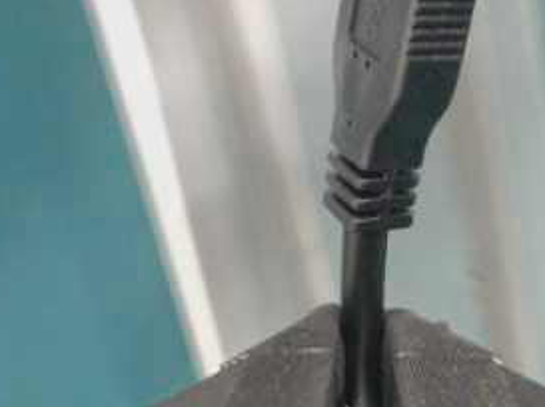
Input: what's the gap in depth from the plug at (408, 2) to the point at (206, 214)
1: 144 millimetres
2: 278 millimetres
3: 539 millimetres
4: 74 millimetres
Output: 4: 74 millimetres
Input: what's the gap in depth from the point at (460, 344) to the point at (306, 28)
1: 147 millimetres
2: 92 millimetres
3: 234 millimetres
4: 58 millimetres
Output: 4: 58 millimetres
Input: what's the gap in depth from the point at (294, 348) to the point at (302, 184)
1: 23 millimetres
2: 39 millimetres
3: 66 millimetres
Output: 3: 66 millimetres
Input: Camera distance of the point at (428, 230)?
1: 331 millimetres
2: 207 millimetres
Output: 2: 207 millimetres
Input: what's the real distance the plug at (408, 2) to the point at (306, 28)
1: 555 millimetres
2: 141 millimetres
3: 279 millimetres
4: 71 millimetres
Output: 4: 71 millimetres
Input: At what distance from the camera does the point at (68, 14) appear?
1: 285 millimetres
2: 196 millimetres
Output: 2: 196 millimetres
